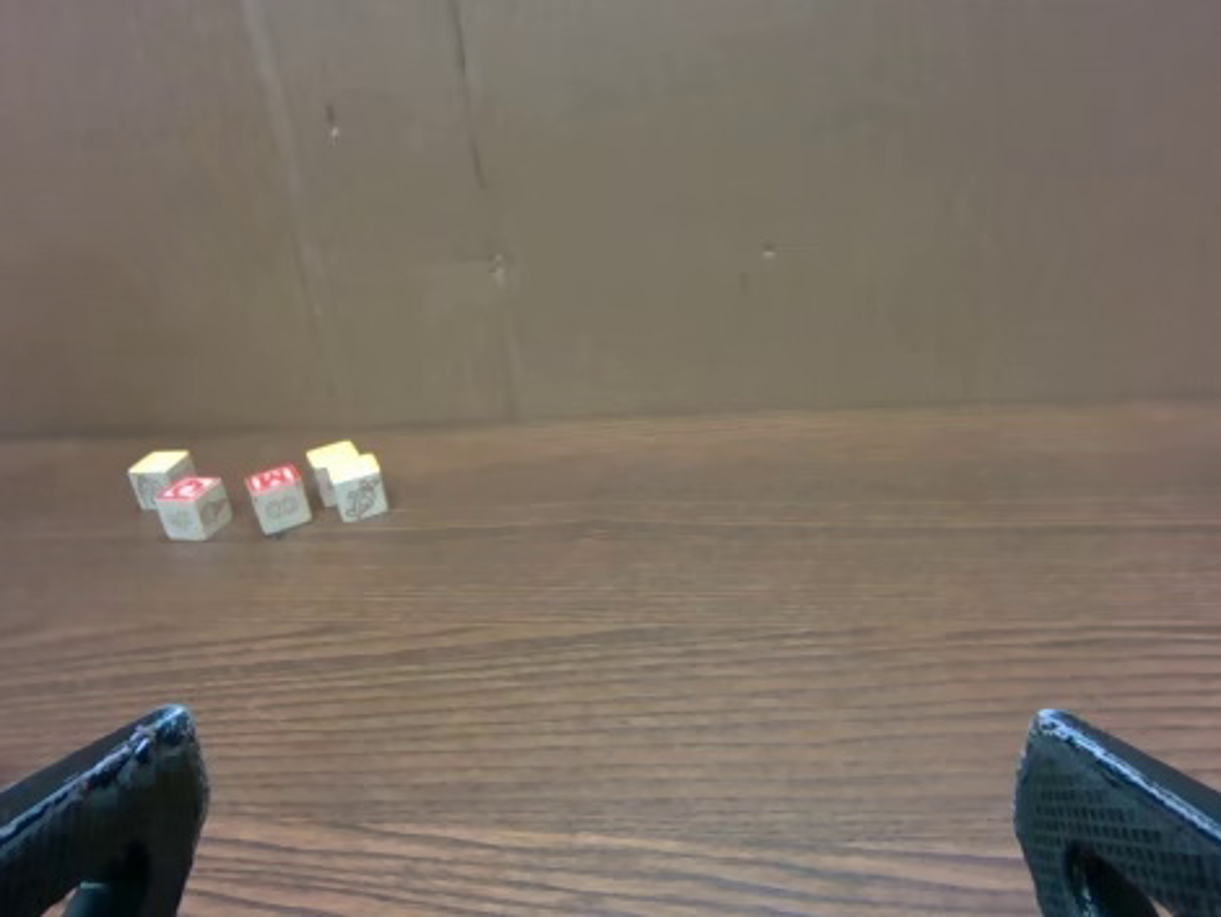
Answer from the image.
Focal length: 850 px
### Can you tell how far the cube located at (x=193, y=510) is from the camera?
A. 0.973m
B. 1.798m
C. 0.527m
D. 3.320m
C.

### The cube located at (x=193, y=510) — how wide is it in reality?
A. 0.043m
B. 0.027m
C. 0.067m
A.

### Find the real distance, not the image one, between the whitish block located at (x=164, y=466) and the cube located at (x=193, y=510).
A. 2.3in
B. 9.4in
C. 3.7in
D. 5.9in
A.

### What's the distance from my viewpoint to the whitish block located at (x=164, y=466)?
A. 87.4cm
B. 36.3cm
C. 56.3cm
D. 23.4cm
C.

